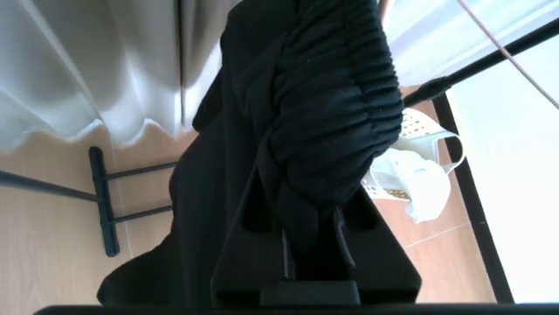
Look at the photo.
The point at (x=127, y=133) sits 42.9 in from the camera.
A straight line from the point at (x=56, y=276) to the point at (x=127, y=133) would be 21.5 in long.
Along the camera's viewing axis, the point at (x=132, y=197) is 43.4 in out.
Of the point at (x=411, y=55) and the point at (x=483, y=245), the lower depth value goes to the point at (x=411, y=55).
